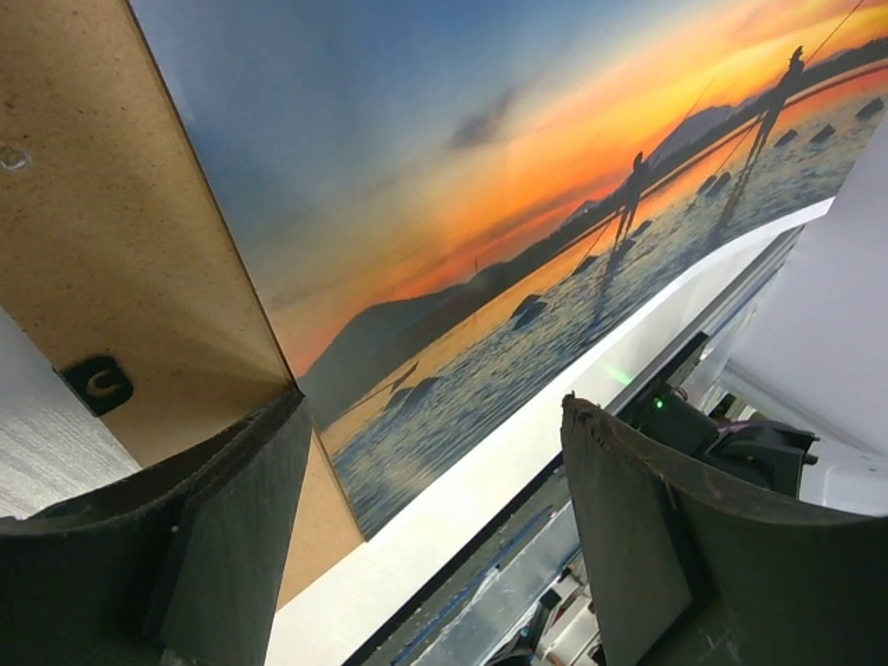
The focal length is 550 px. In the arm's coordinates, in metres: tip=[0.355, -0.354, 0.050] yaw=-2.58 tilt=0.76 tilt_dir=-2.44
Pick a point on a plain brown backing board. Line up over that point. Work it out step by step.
Plain brown backing board: pixel (121, 264)
Where the gripper would land: (373, 352)
Offset right in the picture ≈ -0.051 m
Offset up in the picture ≈ 0.060 m
Picture right, in the arm's axes = (cos(yaw), sin(yaw)) = (cos(-2.58), sin(-2.58)) = (-0.846, -0.533)
Picture up, in the arm's axes = (-sin(yaw), cos(yaw)) = (0.533, -0.846)
Move = offset right × picture right + offset up × picture up = -0.051 × (-0.846, -0.533) + 0.060 × (0.533, -0.846) = (0.075, -0.024) m
Target = tip + move = (0.355, -0.354) + (0.075, -0.024) = (0.430, -0.378) m
Distance to move = √(0.075² + (-0.024)²) = 0.079 m
Already lined up (within 0.02 m)? 0.079 ≥ 0.02, so no
